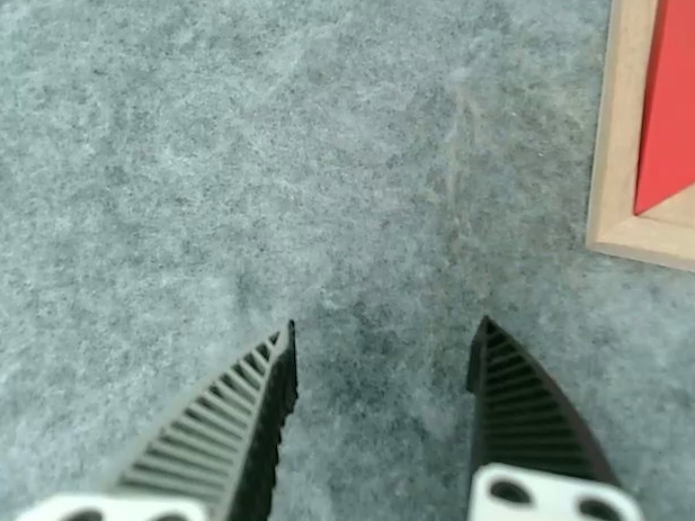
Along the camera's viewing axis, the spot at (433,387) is 124 millimetres out.
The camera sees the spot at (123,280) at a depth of 129 millimetres.
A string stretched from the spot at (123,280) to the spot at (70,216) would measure 23 millimetres.
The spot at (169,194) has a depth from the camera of 134 millimetres.
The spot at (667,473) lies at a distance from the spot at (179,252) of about 128 millimetres.
